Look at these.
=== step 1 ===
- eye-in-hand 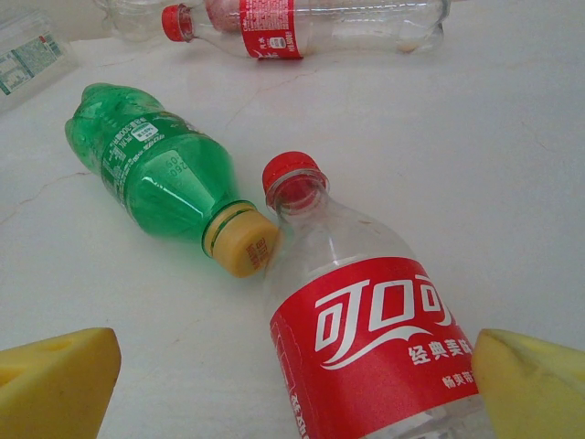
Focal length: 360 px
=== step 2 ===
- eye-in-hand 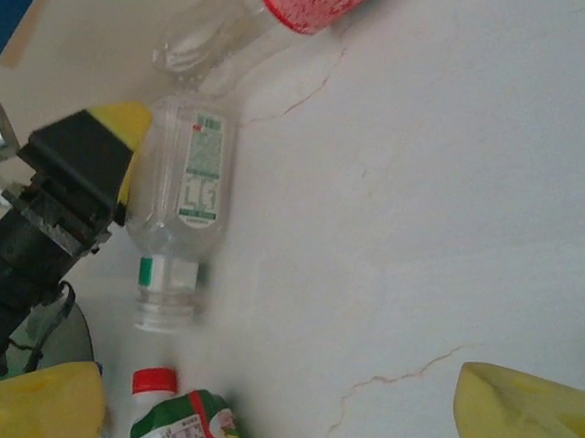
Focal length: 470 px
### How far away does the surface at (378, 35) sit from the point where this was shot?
25.8 cm

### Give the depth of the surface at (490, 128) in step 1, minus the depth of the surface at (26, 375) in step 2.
15.3 cm

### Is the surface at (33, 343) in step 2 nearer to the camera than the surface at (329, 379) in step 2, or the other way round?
The surface at (329, 379) in step 2

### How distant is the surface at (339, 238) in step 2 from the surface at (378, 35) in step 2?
11.4 cm

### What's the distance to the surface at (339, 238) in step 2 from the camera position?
26.0 cm

